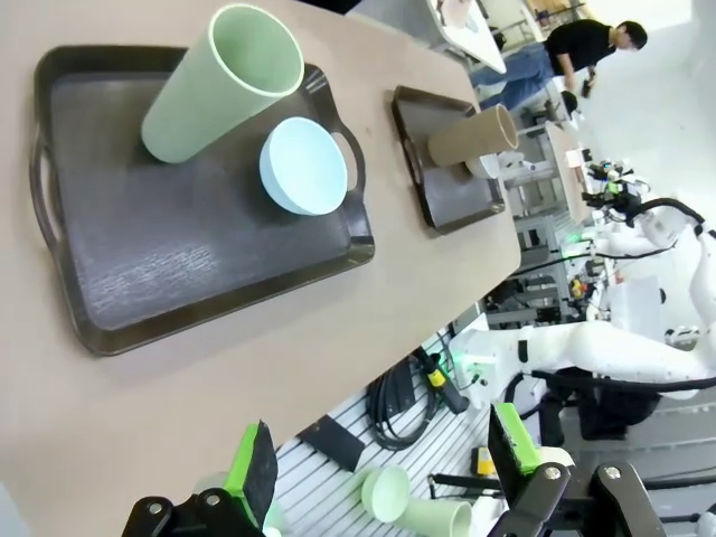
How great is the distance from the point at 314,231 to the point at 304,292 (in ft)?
0.258

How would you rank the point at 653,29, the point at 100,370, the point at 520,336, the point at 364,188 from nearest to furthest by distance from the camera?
the point at 100,370 → the point at 364,188 → the point at 520,336 → the point at 653,29

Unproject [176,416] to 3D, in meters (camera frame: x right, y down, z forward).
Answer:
(-0.166, 0.131, 0.334)

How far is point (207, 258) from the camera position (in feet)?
1.256

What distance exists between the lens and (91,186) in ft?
0.980

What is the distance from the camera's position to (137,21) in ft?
1.114

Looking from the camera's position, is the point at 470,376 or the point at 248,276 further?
the point at 470,376

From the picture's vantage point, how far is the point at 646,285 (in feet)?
6.526

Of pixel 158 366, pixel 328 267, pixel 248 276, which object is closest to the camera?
pixel 158 366

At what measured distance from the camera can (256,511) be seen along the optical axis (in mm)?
97

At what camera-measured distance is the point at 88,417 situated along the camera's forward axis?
0.272 metres

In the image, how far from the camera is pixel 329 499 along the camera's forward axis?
63.3cm

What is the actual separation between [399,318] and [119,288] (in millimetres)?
410

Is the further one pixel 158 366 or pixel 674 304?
pixel 674 304

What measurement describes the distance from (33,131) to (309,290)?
0.351 m

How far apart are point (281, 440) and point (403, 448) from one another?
45.4cm

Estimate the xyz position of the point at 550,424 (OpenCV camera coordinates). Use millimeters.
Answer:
(1174, 913, 2164)

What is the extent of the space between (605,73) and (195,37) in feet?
14.604

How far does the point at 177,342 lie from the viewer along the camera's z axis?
34.9cm

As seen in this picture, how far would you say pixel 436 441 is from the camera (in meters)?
0.904

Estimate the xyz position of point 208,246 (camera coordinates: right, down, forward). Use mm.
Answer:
(-147, -27, 386)

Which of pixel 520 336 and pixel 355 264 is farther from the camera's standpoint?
pixel 520 336

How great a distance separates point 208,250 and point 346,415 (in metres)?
0.442
